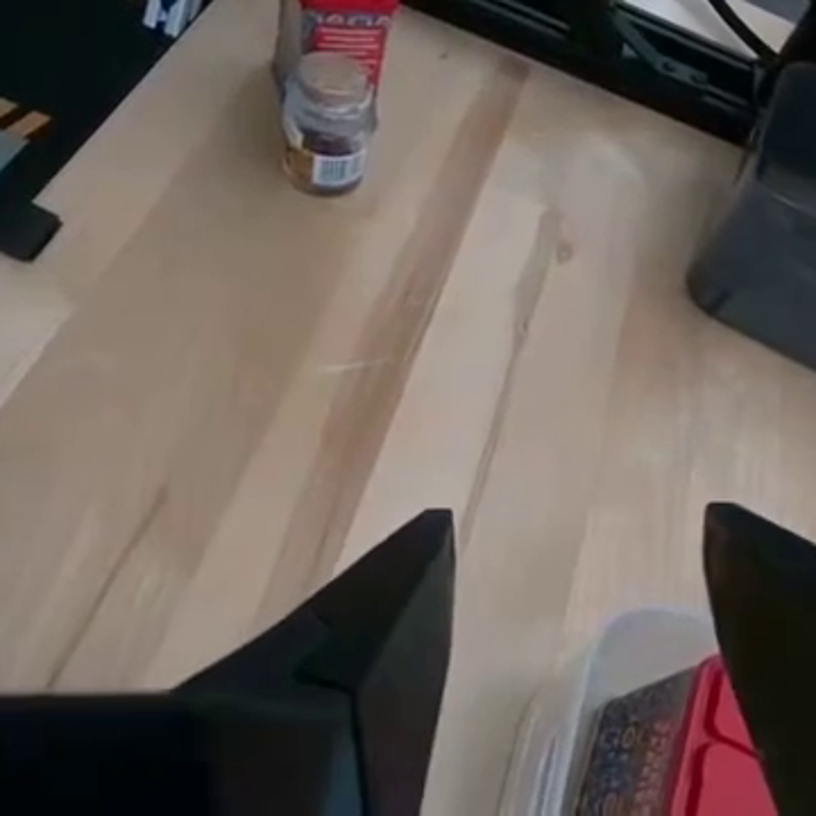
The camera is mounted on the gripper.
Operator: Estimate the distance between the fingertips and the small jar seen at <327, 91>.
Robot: approx 28.3 centimeters
